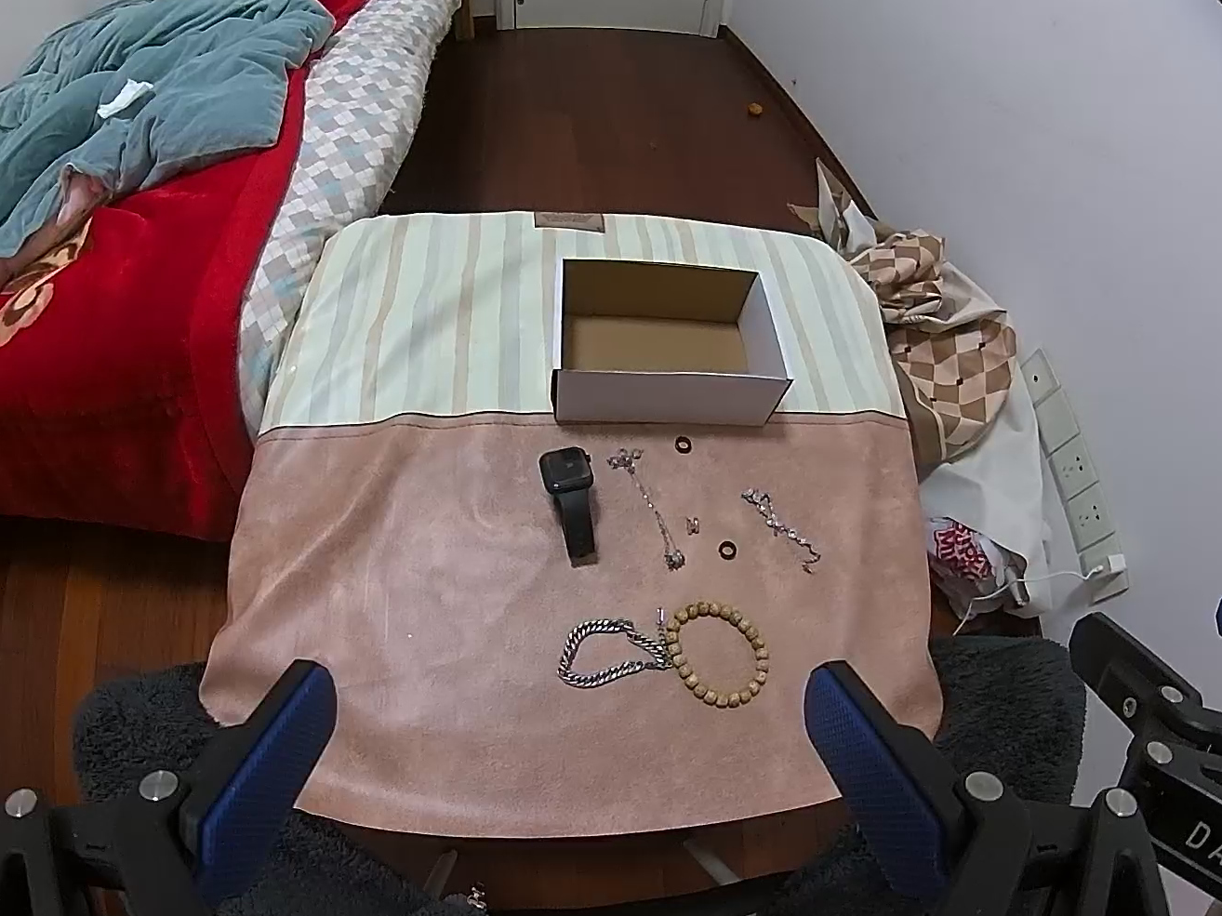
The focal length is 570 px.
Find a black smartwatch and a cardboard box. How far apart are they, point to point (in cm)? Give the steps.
Black smartwatch: at (564, 468), depth ≈ 38.8 cm
Cardboard box: at (653, 342), depth ≈ 48.9 cm
Gap across the image ≈ 14.1 cm
Depth gap = 48.9 − 38.8 = 10.1 cm
Distance = √(gap across the image² + depth gap²) = √(14.1² + 10.1²) = 17.3 cm
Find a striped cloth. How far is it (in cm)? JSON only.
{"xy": [425, 312], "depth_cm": 49.3}
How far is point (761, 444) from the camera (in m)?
0.454
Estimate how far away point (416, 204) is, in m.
1.213
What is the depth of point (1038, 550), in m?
0.658
